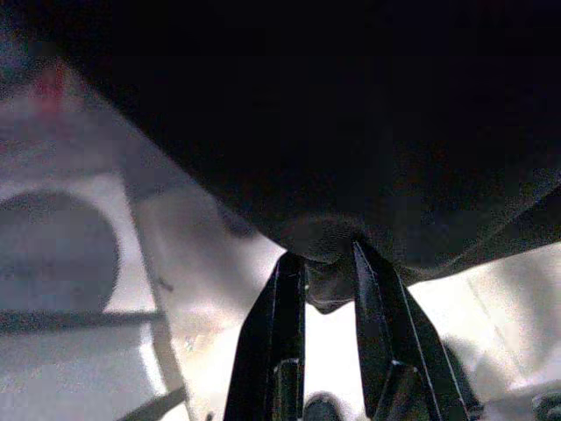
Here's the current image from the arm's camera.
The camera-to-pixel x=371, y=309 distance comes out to 0.08 meters.
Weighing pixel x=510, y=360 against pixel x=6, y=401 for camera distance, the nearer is pixel x=6, y=401.
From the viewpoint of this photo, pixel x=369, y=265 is 0.08 meters away.
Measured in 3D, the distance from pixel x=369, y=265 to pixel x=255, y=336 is 0.03 meters.
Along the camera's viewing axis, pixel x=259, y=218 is 0.08 meters out.
